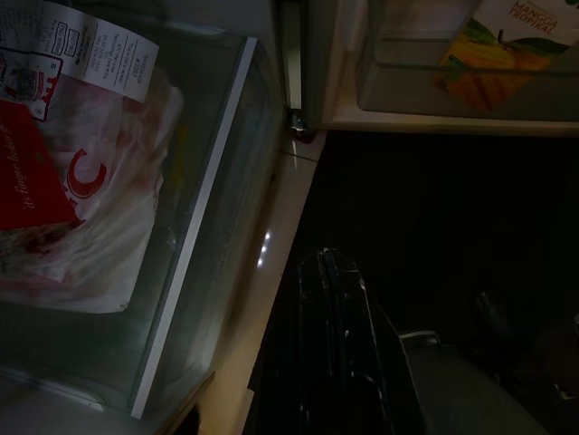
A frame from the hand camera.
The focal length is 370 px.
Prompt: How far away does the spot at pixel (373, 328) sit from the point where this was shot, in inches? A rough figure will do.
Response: 3 inches

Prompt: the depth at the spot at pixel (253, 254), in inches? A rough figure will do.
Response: 31 inches

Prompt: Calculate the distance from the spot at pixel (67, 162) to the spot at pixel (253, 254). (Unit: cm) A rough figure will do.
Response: 49 centimetres

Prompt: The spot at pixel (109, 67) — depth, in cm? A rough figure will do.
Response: 33 centimetres

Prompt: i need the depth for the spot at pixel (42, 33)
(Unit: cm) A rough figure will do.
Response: 32 centimetres

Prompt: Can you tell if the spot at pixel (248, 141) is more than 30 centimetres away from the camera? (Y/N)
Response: Y

